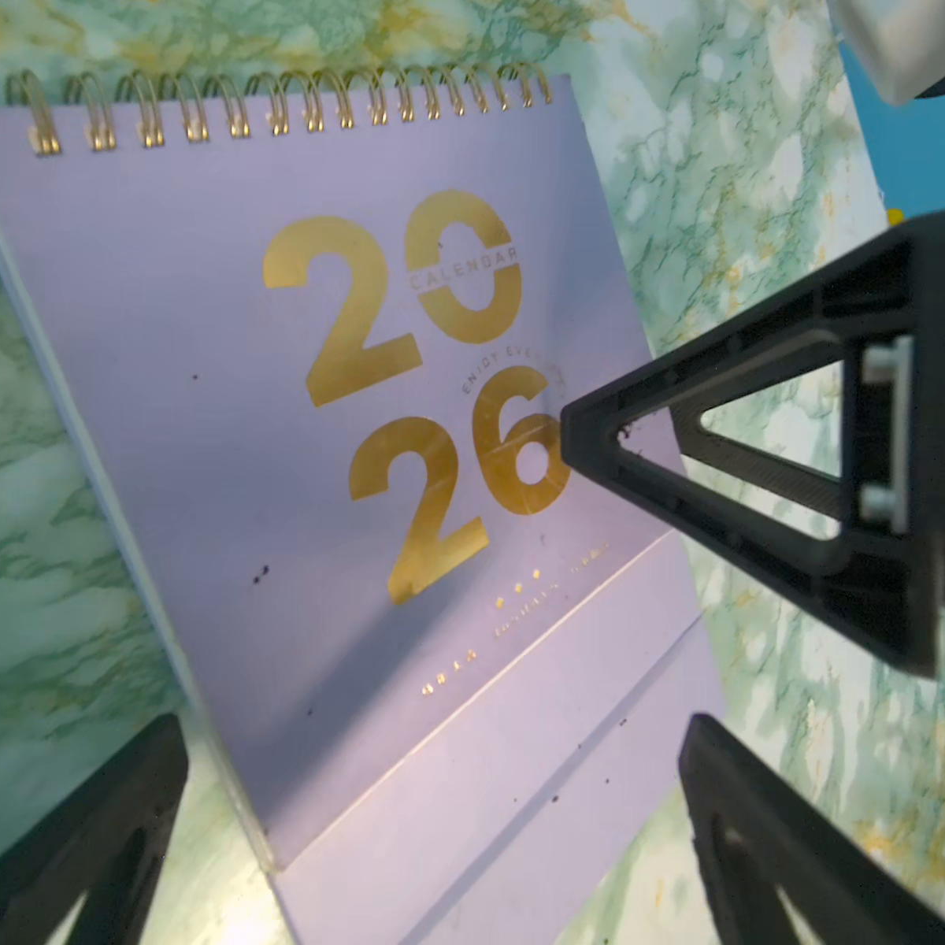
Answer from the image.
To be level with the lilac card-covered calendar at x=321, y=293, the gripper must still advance 5.3 cm.
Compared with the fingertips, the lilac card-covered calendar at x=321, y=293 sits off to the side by 2.2 cm left.
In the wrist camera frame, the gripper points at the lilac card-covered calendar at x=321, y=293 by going up.
